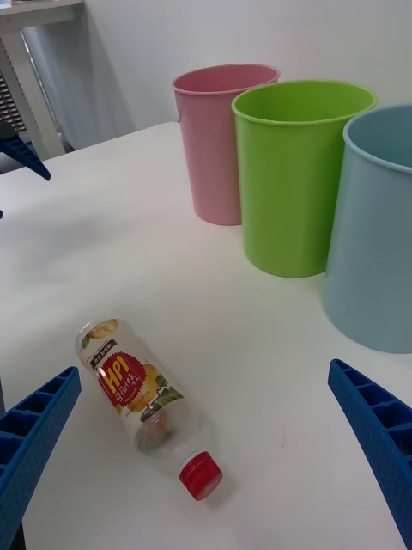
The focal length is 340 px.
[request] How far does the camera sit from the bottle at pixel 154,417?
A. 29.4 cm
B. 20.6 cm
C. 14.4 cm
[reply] A. 29.4 cm
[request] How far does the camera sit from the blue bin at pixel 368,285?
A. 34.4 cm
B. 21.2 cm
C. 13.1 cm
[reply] A. 34.4 cm
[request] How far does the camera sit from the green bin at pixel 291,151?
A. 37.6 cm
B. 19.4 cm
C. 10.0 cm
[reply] A. 37.6 cm
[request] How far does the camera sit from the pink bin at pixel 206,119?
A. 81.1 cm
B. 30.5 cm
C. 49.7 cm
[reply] C. 49.7 cm
